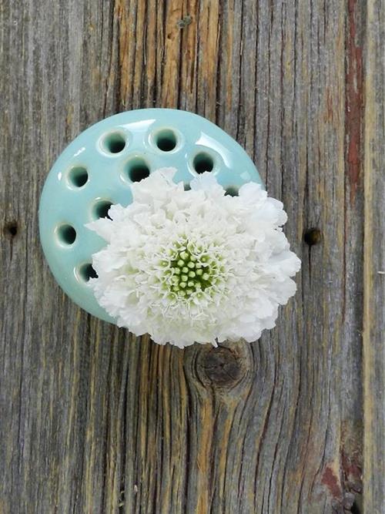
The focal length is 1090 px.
Query: How long is the round ceramic vase at its longest point?
Result: 78 mm
Query: How far away from the viewer does the flower center at 191,270 sit?
Result: 358 mm
Query: What is the distance between the camera and the white scabiosa flower?
Result: 358 mm
Query: is the white scabiosa flower over 53 mm wide
Write 1 for yes and 0 for no.
Result: 1
